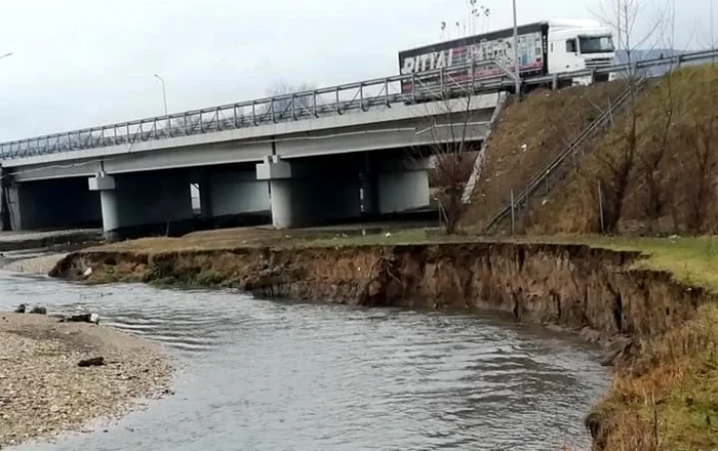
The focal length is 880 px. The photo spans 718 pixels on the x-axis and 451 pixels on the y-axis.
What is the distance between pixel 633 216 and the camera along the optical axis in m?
32.8

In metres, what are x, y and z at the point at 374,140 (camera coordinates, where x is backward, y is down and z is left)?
(-53.03, -5.09, -0.96)

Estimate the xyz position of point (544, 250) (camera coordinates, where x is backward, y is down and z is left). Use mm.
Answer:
(-28469, 812, -5980)

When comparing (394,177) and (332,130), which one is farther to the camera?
(394,177)

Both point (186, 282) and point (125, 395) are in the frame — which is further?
point (186, 282)

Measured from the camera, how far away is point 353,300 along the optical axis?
33500 mm

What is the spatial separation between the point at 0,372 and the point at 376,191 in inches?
2239

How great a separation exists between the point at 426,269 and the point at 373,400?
553 inches

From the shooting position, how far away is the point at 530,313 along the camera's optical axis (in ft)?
91.3

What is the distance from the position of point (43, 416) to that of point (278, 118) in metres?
44.7

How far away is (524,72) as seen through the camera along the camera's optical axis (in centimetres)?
5406

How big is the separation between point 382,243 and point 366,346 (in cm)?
1013

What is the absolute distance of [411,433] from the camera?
16.0 meters

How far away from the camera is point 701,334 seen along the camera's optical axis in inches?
547

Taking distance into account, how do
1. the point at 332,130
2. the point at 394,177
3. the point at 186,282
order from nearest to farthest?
the point at 186,282, the point at 332,130, the point at 394,177

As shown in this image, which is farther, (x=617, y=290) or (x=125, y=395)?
(x=617, y=290)

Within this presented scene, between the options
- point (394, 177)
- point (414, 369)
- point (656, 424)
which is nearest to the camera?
point (656, 424)

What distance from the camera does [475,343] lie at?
2420 cm

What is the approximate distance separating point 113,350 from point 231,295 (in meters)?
12.2

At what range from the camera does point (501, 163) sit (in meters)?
41.8

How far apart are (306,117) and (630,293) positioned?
123ft

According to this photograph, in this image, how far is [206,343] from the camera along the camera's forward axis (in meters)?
27.2

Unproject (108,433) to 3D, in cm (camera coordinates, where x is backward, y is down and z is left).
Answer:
(-1670, 394, 475)
